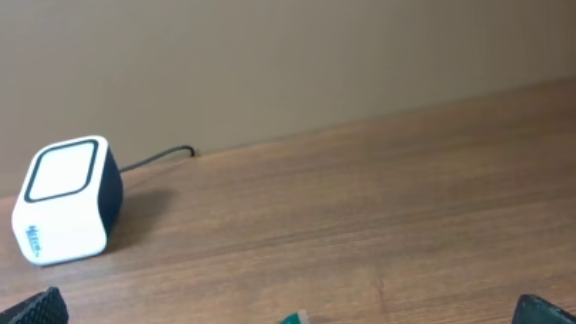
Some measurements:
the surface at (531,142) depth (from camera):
19.4 in
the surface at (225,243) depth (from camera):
17.4 in
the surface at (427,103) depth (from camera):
24.4 in
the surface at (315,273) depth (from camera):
15.0 in
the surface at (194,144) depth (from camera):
24.8 in
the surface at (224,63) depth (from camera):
22.8 in
